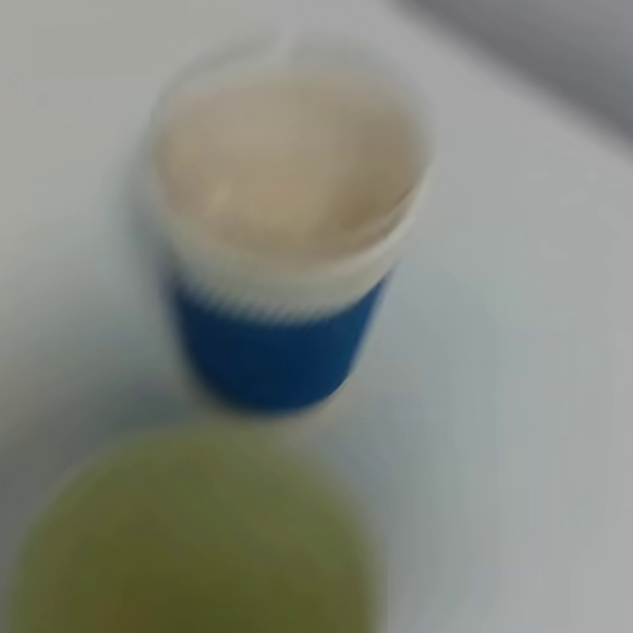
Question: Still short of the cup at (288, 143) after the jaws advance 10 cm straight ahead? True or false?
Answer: True.

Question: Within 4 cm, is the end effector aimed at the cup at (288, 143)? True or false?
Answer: True.

